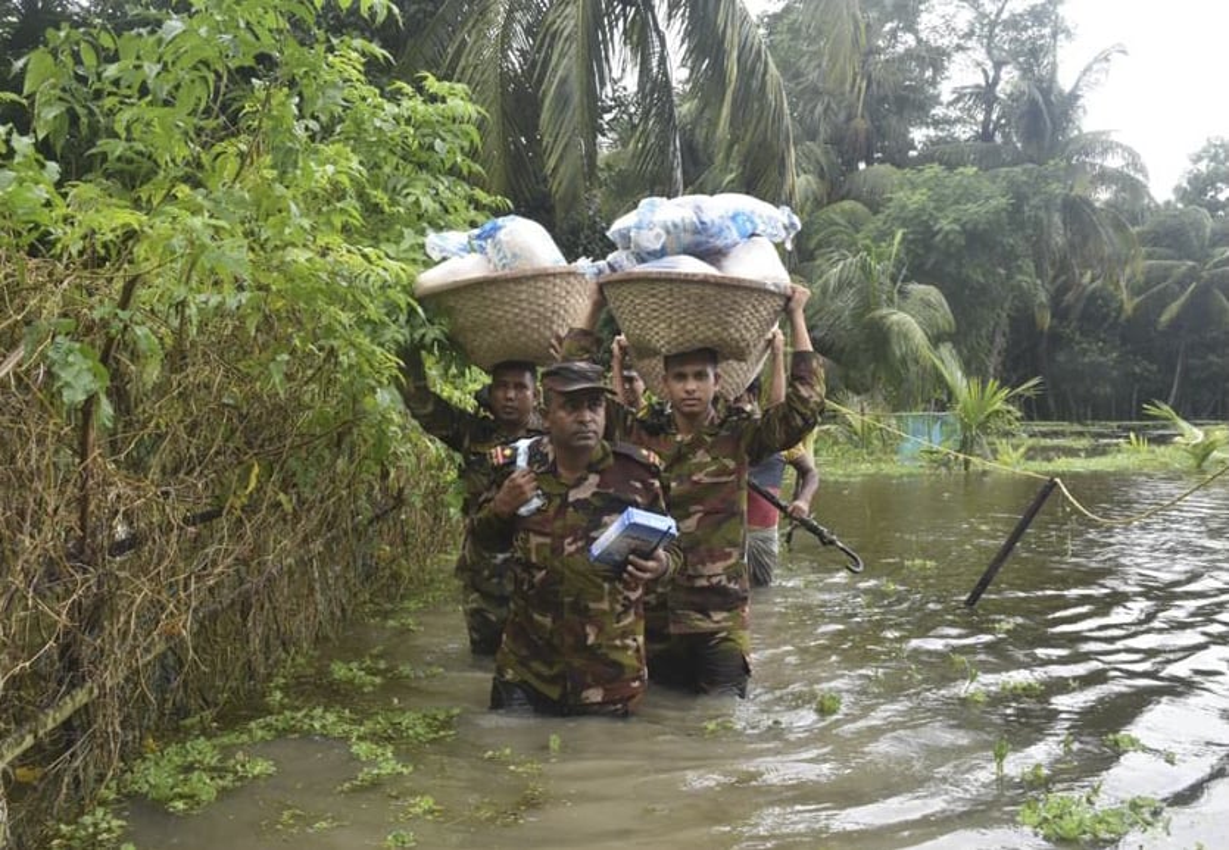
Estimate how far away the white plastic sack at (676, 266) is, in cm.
414.1
